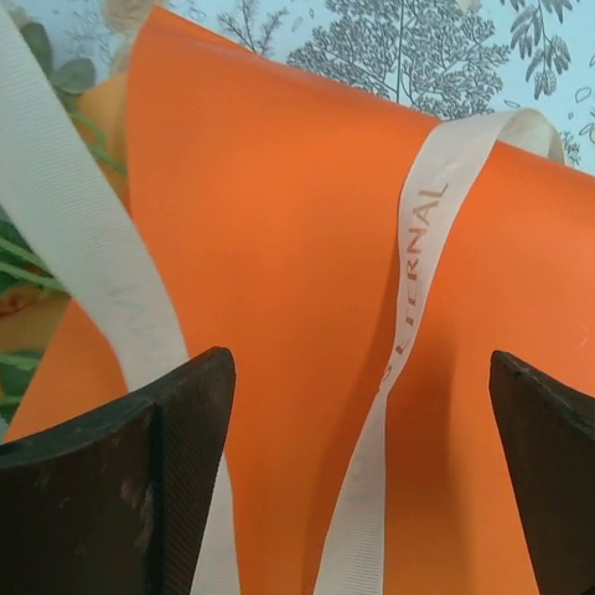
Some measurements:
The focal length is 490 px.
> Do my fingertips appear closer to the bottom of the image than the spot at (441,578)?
no
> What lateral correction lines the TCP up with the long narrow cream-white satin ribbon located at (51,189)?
10.9 cm left
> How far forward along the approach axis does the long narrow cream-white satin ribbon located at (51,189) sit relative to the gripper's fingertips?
5.5 cm
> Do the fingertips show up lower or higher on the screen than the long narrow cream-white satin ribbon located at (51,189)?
lower
